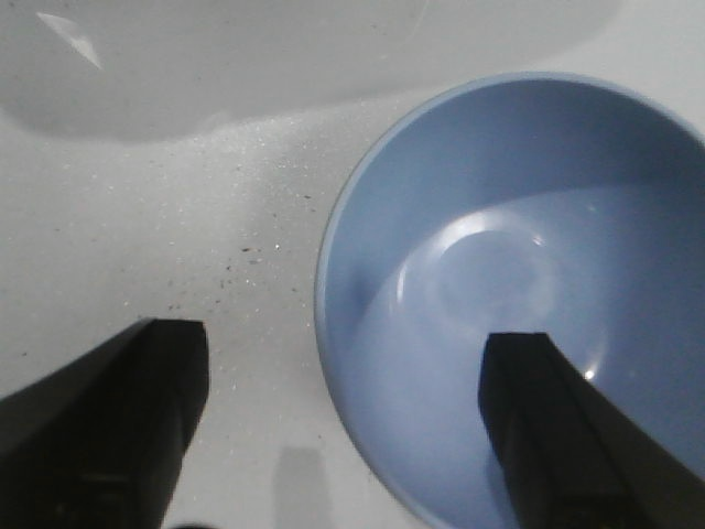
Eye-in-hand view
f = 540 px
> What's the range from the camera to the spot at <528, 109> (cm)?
17.7 cm
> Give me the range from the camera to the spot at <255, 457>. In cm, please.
19.8 cm
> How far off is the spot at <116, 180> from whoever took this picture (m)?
0.211 m
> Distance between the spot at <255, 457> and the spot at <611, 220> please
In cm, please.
15.7 cm
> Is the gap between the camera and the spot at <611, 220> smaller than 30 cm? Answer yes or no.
yes
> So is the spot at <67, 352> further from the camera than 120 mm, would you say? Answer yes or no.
yes
